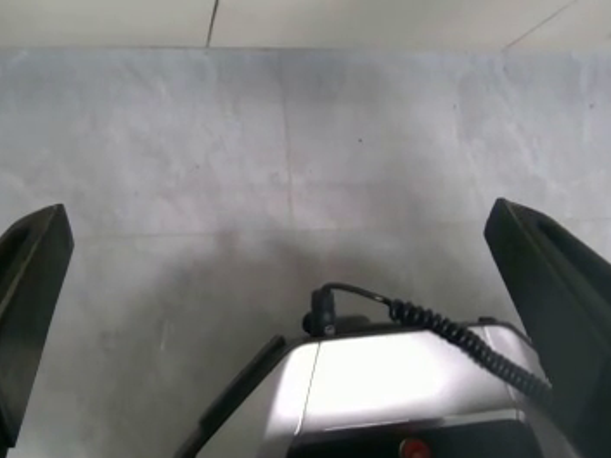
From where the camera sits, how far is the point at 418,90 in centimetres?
86.0

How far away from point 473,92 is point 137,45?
507 millimetres

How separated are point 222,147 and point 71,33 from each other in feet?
0.805

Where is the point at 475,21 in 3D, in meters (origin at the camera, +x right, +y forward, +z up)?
(0.201, 0.712, 0.250)

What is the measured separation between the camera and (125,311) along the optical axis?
0.712 meters

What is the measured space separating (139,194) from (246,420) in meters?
0.360

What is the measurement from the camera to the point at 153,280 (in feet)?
2.383

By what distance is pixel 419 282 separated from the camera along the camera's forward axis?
32.26 inches

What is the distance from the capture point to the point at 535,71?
94.4 centimetres

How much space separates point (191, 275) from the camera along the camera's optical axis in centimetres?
74.1

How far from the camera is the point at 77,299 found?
2.290ft

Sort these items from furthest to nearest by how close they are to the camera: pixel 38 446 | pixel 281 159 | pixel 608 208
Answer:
pixel 608 208, pixel 281 159, pixel 38 446

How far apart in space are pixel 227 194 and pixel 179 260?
0.112 meters

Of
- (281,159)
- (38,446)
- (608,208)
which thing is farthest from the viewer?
(608,208)

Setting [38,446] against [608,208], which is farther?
[608,208]

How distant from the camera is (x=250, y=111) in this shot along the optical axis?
0.789 meters

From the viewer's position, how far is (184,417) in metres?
0.712

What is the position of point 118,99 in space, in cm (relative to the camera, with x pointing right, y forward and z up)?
(-25.3, 74.0, 17.5)

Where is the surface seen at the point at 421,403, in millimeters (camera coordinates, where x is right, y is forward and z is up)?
(109, 552, -168)

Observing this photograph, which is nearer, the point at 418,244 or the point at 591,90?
the point at 418,244

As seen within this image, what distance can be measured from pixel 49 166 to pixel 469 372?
21.99 inches

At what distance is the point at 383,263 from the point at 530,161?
0.303m
